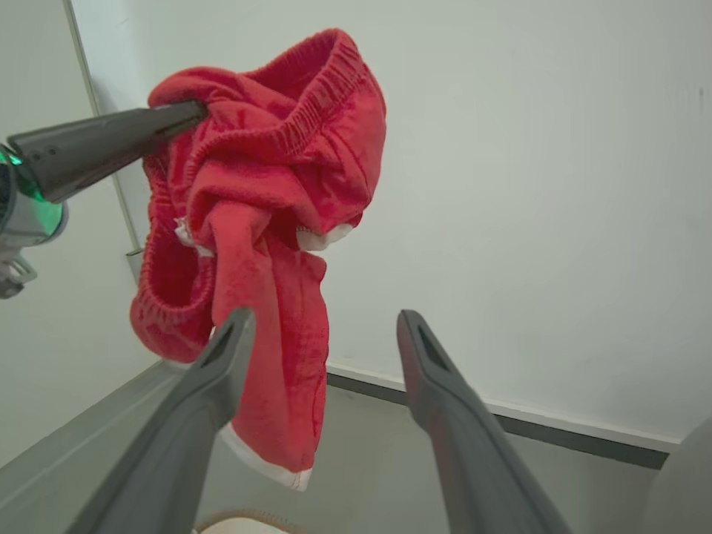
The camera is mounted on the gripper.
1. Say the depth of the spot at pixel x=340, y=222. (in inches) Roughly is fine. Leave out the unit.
7
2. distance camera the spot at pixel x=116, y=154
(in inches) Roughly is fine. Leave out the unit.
6
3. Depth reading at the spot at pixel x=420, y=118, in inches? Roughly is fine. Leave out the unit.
23
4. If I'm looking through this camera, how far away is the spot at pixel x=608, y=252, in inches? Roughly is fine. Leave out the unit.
21
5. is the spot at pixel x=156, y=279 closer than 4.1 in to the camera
No
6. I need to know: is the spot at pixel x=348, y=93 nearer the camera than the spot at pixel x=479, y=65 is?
Yes
